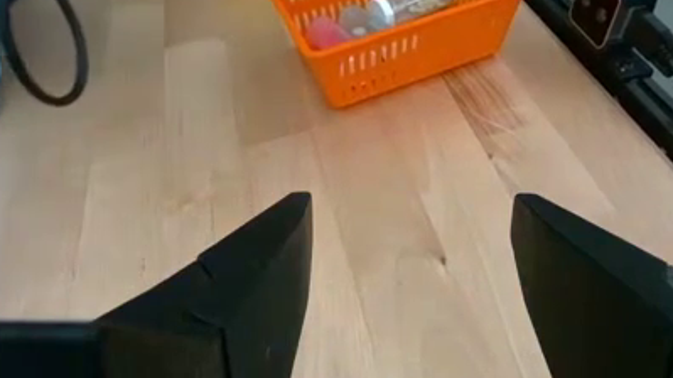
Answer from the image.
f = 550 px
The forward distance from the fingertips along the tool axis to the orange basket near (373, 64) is 0.246 m.
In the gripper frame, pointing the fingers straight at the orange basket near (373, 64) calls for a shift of 0.001 m left and 0.030 m down.
